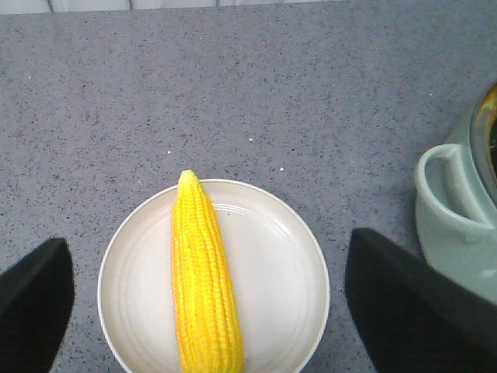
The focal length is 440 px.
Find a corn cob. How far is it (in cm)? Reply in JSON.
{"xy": [207, 328], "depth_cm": 33.2}
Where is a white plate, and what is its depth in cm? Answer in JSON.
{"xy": [276, 261], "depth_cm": 40.2}
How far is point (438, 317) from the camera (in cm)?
7.7
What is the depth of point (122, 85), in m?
0.559
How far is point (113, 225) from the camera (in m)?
0.438
